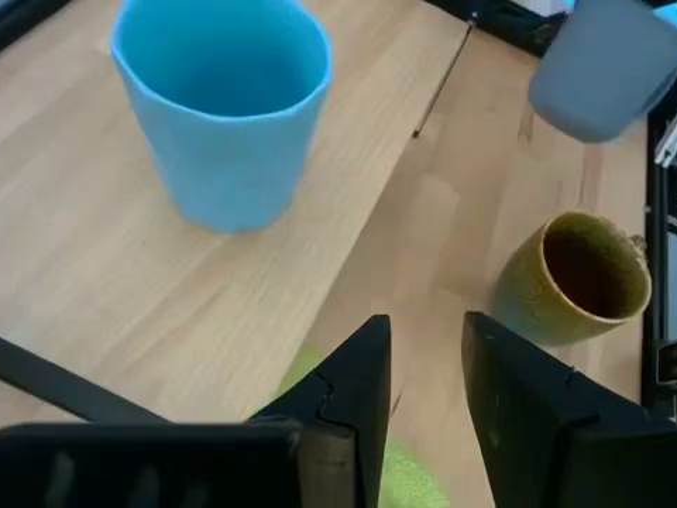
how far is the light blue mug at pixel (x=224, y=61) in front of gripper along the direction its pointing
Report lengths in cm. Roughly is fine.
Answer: 16 cm.
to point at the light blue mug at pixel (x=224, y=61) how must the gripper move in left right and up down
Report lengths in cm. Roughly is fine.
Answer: 9 cm left, 7 cm up.
